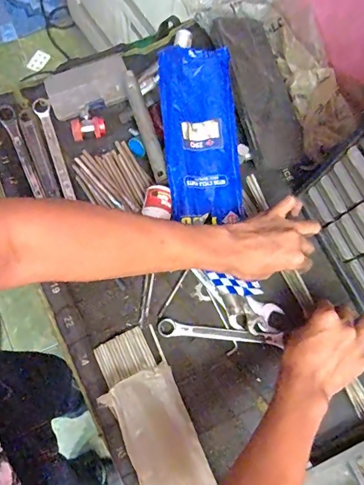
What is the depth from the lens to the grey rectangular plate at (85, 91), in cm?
59.7
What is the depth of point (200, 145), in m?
0.54
